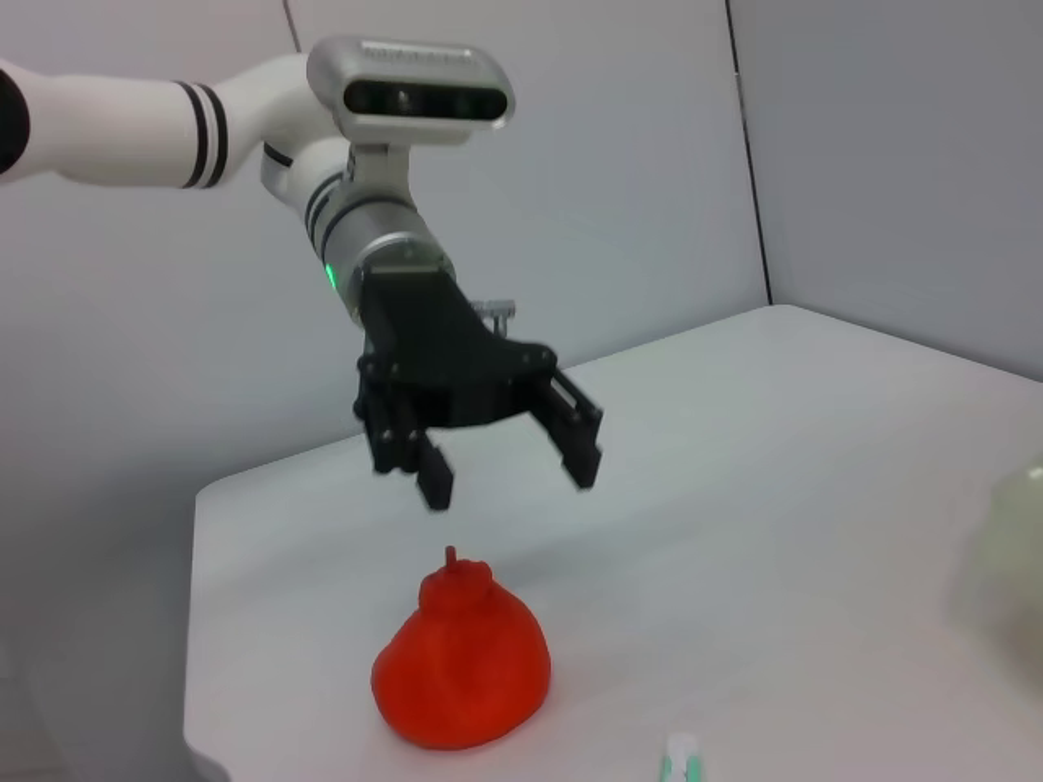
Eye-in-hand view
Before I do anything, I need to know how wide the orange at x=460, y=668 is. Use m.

approximately 0.074 meters

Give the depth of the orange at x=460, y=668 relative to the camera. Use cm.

approximately 44.5 centimeters

